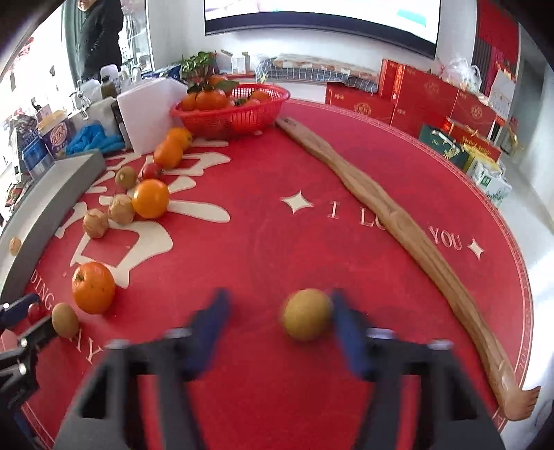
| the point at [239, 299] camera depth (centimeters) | 12.5 |
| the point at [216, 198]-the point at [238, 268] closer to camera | point at [238, 268] |
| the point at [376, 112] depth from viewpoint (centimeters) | 105.3 |
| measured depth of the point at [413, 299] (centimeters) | 12.2 |
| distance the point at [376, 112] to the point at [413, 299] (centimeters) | 133.1 |
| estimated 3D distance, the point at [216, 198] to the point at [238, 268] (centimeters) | 7.6 |
